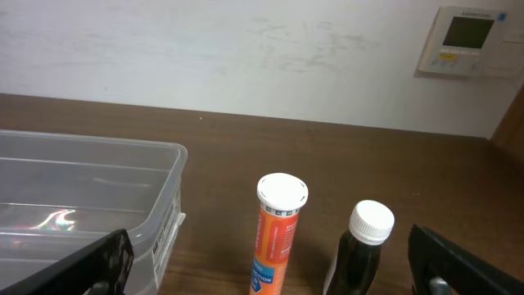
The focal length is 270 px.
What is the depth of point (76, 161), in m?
0.29
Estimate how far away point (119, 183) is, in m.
0.31
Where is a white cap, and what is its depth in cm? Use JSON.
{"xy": [372, 221], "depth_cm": 18.8}
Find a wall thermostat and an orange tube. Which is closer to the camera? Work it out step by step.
Wall thermostat: pixel (467, 41), depth: about 53.6 cm
Orange tube: pixel (277, 233), depth: about 17.5 cm
Comparison: 17.5 < 53.6
Answer: orange tube
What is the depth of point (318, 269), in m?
0.28
